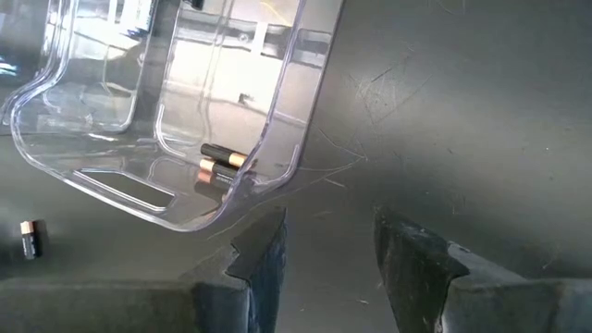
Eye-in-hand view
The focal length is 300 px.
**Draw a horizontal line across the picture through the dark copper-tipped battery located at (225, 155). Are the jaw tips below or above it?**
below

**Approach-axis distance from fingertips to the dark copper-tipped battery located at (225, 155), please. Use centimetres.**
~14.2 cm

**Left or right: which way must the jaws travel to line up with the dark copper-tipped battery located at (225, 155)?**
left

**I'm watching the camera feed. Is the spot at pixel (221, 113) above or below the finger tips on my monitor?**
above

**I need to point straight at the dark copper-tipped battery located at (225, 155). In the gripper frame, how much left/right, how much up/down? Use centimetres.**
left 7.1 cm, down 2.2 cm

